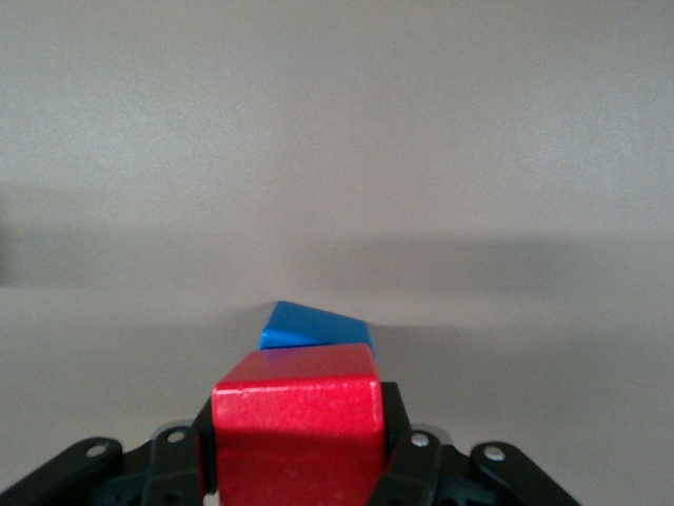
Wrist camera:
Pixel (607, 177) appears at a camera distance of 8 inches.
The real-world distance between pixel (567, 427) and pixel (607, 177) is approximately 5 inches.
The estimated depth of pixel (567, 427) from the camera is 9 inches.
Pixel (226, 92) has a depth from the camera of 8 inches.
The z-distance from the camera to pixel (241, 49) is 8 inches.
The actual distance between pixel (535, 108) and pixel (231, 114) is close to 6 inches.
